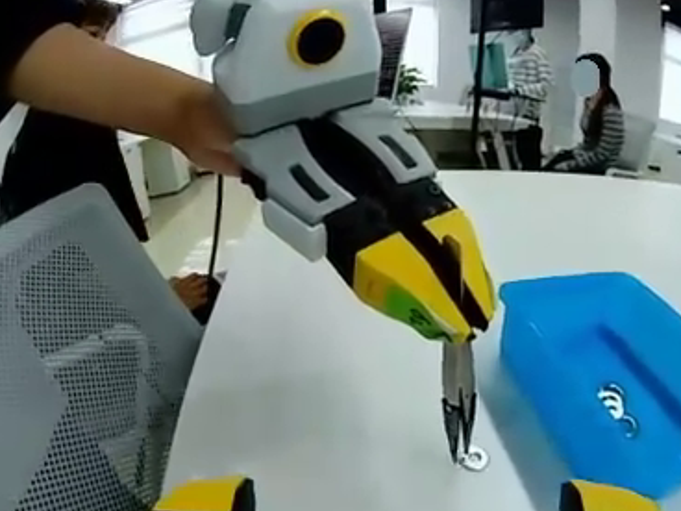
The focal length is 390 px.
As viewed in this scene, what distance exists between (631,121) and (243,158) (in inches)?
95.37

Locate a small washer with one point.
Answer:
(469, 458)

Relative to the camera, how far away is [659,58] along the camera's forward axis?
284.3 centimetres

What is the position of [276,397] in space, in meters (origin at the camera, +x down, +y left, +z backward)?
(0.090, 0.044, -0.241)

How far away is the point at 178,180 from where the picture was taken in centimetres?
401.8

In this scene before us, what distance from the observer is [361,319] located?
0.314 metres

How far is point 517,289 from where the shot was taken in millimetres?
241

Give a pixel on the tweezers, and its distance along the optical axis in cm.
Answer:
(459, 391), 15.1 cm

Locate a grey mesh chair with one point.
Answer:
(23, 395)

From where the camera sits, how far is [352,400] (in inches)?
9.11

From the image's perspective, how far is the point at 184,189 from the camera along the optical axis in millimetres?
4198

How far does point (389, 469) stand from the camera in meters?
0.182

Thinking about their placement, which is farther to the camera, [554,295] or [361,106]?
[554,295]

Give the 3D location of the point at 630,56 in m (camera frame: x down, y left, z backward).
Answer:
(-2.261, -2.843, -2.883)

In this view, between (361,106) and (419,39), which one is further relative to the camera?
(419,39)

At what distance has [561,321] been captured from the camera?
0.254 m

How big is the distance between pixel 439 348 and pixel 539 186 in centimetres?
53.7

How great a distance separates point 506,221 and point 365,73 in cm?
38.8

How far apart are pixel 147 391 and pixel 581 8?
5020mm

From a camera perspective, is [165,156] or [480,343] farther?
[165,156]
